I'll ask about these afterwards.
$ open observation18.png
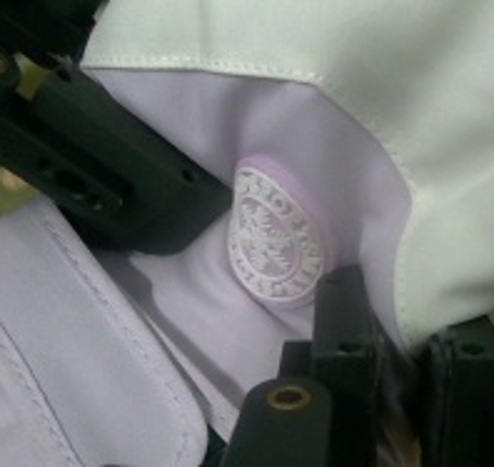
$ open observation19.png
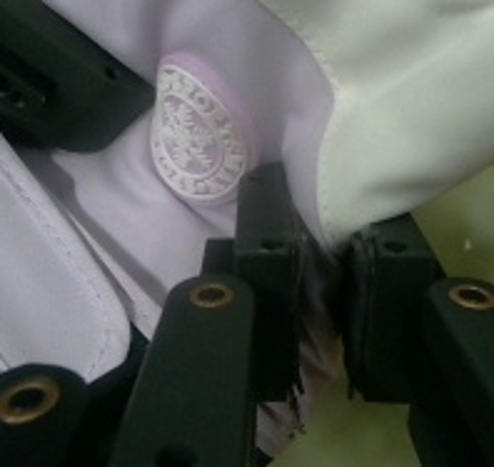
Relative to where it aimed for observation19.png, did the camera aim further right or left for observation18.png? Left.
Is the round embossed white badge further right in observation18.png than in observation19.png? Yes.
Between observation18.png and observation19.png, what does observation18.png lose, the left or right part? Right.
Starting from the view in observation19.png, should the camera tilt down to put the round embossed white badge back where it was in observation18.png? No.
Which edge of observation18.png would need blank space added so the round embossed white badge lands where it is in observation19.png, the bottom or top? Bottom.
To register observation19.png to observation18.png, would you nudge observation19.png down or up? Down.
